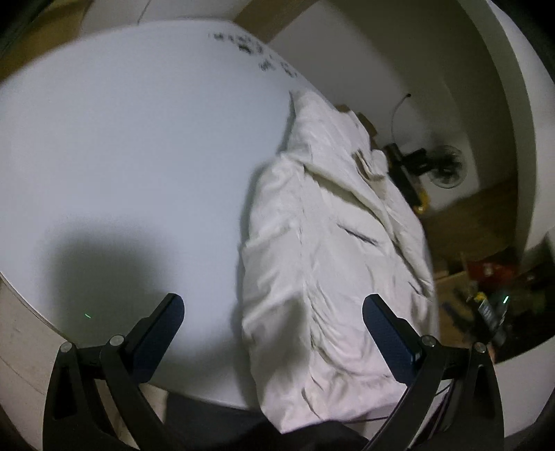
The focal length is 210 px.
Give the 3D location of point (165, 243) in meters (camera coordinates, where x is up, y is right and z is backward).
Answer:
(-0.009, -0.079, -0.139)

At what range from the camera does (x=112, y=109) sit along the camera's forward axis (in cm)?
12.4

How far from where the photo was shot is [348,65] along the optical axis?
1385 mm

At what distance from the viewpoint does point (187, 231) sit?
6.16 inches

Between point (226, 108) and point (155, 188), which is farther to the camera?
point (226, 108)

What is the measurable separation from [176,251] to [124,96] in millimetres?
163

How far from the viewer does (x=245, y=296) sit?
6.74 inches

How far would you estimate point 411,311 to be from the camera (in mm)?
380

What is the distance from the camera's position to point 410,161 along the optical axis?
1.604 meters

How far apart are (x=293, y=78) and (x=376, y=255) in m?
0.515

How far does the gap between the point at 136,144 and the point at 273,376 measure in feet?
0.684

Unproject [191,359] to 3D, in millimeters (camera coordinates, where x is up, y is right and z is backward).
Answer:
(-90, -58, -121)

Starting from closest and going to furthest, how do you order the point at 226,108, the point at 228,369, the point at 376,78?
1. the point at 228,369
2. the point at 226,108
3. the point at 376,78

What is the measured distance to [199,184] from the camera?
17.7 centimetres

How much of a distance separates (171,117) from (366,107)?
206.3 cm

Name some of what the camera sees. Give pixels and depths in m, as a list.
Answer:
- fan (447,167): 1.511 m
- white zip-front jacket (333,250): 0.233 m
- round white table (131,146): 0.135 m

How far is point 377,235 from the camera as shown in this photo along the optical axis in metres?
0.335

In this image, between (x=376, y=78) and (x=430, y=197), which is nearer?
(x=376, y=78)
